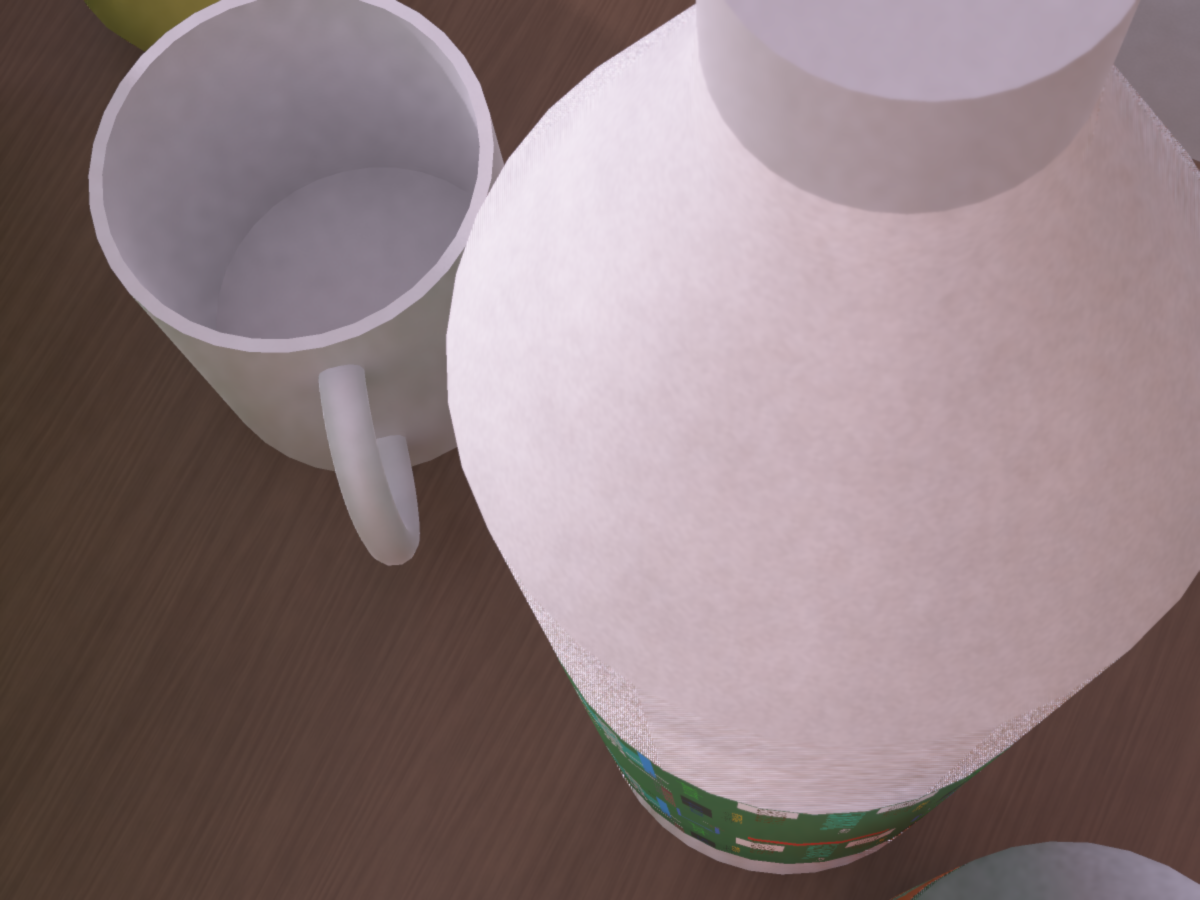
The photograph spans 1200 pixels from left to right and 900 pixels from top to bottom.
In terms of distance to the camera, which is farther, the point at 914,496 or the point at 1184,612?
the point at 1184,612

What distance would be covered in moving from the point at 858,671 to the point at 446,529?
26.9cm

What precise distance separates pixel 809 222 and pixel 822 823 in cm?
15.5

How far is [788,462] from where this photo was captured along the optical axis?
0.464ft

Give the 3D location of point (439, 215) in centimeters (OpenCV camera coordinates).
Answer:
(-4.3, -6.3, 44.2)

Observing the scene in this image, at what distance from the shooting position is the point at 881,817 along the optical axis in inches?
10.23

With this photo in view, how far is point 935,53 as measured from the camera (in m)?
0.103

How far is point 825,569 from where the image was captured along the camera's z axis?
150mm

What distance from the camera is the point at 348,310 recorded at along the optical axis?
43.6 centimetres

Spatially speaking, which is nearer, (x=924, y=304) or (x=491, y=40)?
(x=924, y=304)

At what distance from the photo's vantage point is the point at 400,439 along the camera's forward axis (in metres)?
0.403

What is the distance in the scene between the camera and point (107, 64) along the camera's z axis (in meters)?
0.469

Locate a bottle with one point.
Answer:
[837, 400]

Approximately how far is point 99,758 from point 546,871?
0.114 m

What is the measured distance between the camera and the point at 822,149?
0.111 metres

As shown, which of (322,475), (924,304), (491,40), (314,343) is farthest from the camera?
(491,40)

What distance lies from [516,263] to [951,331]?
2.03 inches

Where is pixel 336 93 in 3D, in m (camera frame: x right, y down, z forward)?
(-0.065, -0.088, 0.410)
